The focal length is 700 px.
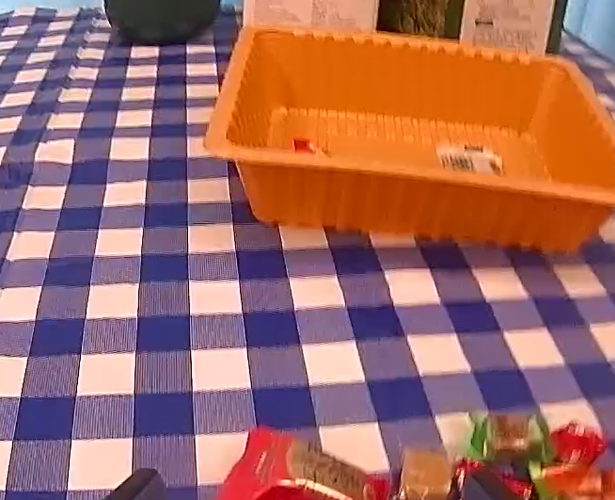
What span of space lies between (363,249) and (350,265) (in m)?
0.018

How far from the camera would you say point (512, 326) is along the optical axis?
0.378m

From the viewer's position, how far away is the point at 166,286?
0.386 m

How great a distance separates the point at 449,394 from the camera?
1.095 feet

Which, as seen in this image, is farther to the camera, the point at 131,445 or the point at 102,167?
the point at 102,167

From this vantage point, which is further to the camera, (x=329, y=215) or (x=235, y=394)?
(x=329, y=215)

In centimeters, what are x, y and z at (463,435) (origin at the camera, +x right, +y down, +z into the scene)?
(7.3, 8.6, 31.3)

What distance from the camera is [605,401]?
0.334 metres

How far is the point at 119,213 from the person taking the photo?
0.439 meters

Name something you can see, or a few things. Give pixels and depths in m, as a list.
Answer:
- tabletop (73, 280): 0.383 m
- red packet (307, 489): 0.248 m

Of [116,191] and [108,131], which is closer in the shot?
[116,191]

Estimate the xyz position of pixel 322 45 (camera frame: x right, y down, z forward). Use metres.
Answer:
(0.011, -0.161, 0.538)

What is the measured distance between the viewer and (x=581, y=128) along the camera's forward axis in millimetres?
487

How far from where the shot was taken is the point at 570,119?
506 millimetres

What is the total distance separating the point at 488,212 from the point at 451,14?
0.269m

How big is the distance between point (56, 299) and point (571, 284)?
1.001 ft

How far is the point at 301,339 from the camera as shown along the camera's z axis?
35.9 cm

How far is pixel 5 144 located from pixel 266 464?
1.200 feet
